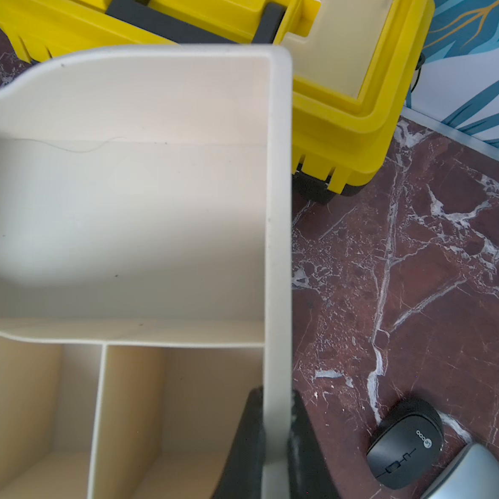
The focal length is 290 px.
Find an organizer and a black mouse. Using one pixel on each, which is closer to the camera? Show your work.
Organizer: at (354, 63), depth ≈ 21.9 cm
Black mouse: at (408, 436), depth ≈ 32.3 cm
Compare the depths: 21.9 < 32.3
Closer to the camera: organizer
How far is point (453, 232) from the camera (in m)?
0.387
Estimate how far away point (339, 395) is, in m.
0.354
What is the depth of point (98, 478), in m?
0.108
